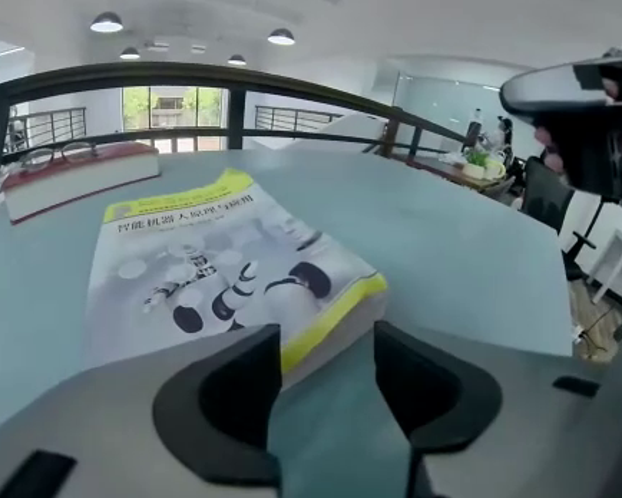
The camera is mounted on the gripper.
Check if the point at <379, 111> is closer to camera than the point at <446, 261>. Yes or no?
No.

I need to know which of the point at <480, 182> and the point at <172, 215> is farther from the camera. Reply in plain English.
I think the point at <480, 182>.

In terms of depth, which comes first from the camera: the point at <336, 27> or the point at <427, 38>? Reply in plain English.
I'd say the point at <427, 38>.

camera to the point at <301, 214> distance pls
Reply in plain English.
About 12.0 inches from the camera.

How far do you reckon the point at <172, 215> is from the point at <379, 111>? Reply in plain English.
Just about 49.2 inches.

